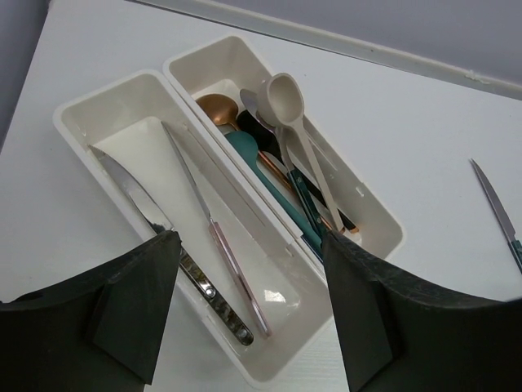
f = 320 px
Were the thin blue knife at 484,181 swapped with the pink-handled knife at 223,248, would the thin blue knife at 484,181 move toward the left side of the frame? Yes
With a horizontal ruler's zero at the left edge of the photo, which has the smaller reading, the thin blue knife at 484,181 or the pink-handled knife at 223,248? The pink-handled knife
